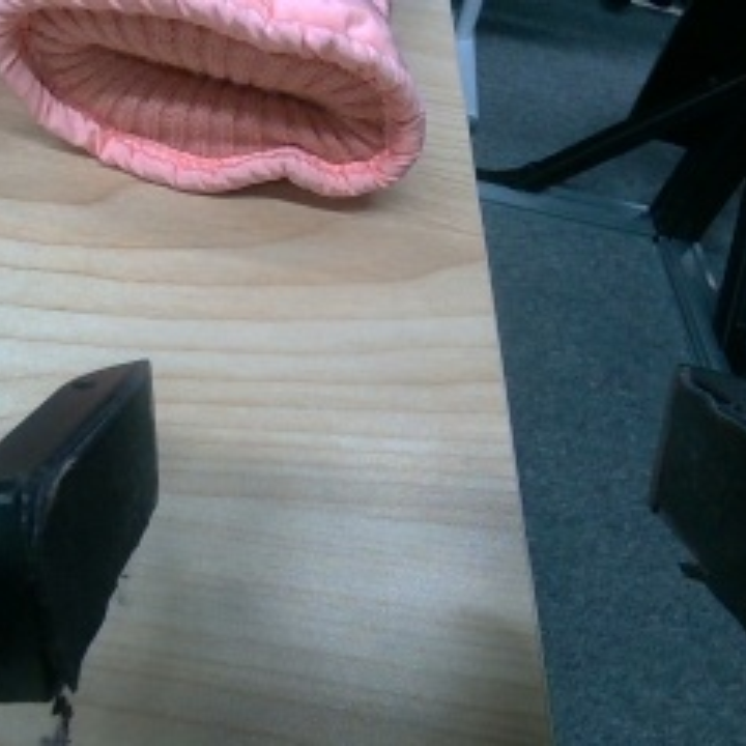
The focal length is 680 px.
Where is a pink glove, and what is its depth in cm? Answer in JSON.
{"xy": [222, 94], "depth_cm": 16.1}
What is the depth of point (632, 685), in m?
0.720
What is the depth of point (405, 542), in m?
0.123
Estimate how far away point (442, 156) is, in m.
0.202
